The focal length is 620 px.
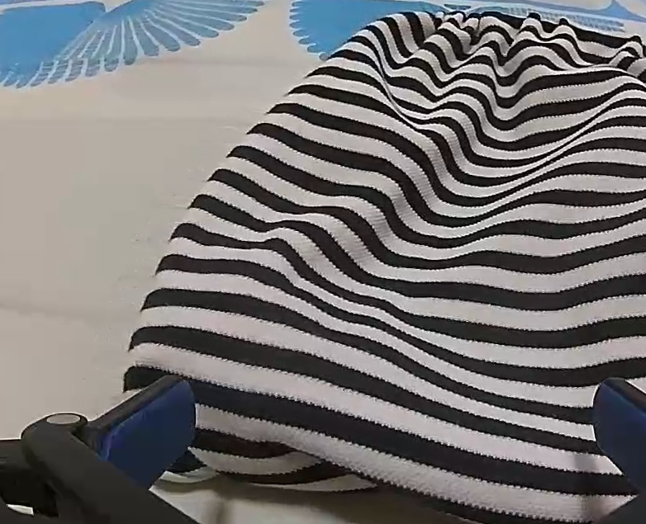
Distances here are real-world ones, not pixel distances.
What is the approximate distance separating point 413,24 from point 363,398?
22.8cm

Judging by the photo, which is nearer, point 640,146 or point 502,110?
point 640,146

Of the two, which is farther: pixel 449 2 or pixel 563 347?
pixel 449 2

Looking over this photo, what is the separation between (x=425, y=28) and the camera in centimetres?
32.2

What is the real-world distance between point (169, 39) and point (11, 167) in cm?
16.9

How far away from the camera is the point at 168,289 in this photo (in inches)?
8.04

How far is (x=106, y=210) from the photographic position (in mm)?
306

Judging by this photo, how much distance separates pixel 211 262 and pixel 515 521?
0.130 metres

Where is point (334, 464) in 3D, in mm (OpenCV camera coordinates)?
(2, 58, 170)

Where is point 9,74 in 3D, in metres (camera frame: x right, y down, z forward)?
(-0.251, -0.142, 0.424)

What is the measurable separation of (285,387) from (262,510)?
0.050 meters

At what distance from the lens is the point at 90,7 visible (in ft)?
1.647

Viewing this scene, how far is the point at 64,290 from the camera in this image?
0.269 meters

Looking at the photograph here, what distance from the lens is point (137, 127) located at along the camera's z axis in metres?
0.356

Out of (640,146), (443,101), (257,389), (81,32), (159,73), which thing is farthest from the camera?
(81,32)

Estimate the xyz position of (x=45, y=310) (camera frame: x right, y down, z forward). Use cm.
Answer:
(-12.8, 2.3, 26.1)

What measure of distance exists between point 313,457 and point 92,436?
9.0 cm

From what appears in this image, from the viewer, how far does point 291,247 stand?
0.220 metres

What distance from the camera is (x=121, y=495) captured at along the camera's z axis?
0.249ft

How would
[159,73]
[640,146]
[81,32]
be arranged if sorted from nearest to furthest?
1. [640,146]
2. [159,73]
3. [81,32]

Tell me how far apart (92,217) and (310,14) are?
256mm

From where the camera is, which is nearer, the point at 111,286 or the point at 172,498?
the point at 172,498

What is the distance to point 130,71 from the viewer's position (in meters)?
0.408
